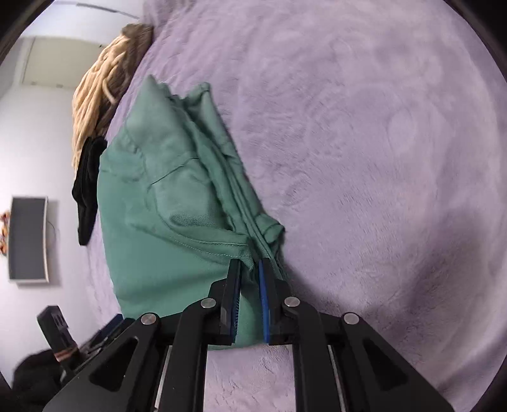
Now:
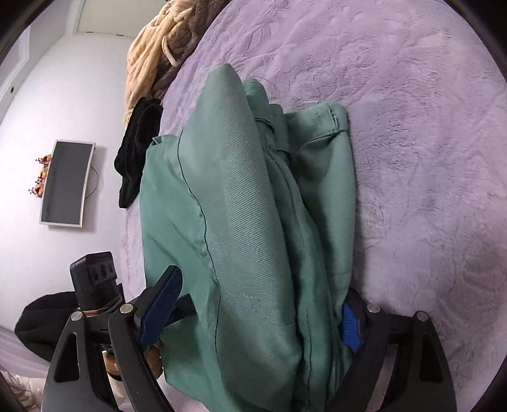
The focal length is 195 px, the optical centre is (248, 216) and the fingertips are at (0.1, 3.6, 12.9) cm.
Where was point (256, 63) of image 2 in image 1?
[168, 82]
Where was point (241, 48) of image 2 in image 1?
[159, 76]
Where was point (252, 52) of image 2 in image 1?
[165, 77]
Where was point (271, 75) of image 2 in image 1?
[175, 85]
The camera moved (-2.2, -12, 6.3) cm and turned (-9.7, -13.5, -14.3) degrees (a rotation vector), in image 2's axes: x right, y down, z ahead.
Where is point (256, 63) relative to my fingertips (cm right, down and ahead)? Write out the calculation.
In image 1: (168, 82)
Lens distortion: too large to triangulate
Estimated depth ≈ 16.3 cm
Right of the camera ≈ 0.8 cm
Down from the camera ≈ -16.5 cm
Offset = (right, down, depth) − fingertips = (0.8, -16.5, 16.3) − (0.1, 3.6, 12.9) = (0.7, -20.1, 3.4) cm
Between the fingers? no
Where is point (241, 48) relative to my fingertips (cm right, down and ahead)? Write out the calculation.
In image 1: (159, 76)
Lens distortion: too large to triangulate
Estimated depth ≈ 18.8 cm
Right of the camera ≈ -0.9 cm
Down from the camera ≈ -22.3 cm
Offset = (right, down, depth) − fingertips = (-0.9, -22.3, 18.8) − (0.1, 3.6, 12.9) = (-1.0, -25.9, 5.9) cm
Between the fingers? no
